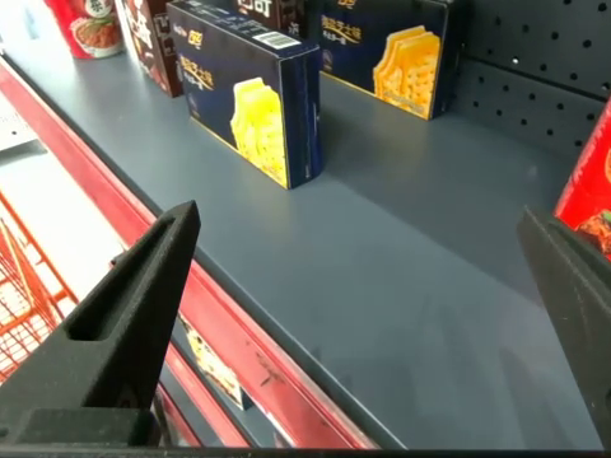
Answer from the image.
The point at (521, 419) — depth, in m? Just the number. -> 0.198
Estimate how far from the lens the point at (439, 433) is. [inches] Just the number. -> 7.8
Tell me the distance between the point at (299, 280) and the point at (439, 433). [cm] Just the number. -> 11.5
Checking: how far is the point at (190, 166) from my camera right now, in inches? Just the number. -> 13.6
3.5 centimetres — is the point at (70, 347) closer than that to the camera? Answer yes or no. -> no
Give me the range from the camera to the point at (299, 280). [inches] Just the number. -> 10.4
